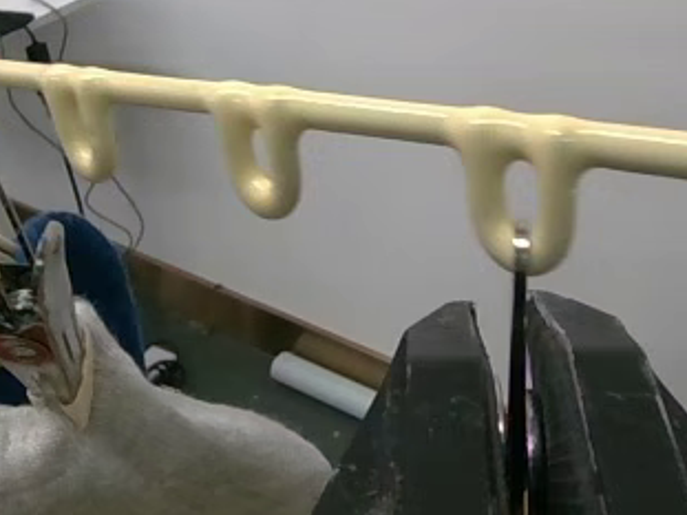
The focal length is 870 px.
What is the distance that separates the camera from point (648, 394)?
0.242 ft

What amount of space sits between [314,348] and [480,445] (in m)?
1.22

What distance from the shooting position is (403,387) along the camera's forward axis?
78mm

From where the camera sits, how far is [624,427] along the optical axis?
0.230 feet

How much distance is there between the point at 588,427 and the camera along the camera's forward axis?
0.231 feet

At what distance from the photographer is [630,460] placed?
67 millimetres

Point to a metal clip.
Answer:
(518, 284)

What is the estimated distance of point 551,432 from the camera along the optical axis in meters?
0.08

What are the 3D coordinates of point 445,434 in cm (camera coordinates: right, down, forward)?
(0.8, 1.4, 7.1)

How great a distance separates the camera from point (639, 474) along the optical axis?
66 millimetres

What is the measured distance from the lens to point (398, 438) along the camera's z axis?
0.07 meters

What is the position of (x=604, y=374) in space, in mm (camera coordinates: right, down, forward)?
(23, 11, 76)
